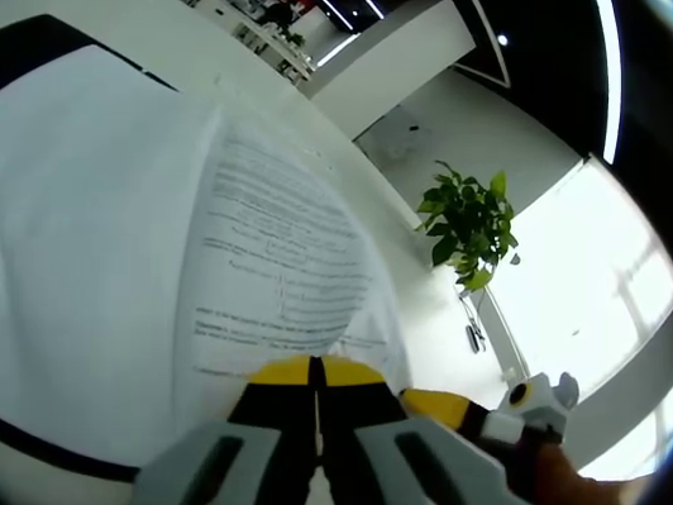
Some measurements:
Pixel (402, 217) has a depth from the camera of 97.1 centimeters.
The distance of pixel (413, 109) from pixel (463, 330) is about 333.7 centimeters.
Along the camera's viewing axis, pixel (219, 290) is 13.2 centimeters out.
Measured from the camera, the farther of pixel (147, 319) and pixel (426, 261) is pixel (426, 261).
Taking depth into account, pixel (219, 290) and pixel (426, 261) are 71.7 centimeters apart.
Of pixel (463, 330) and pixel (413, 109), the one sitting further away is pixel (413, 109).
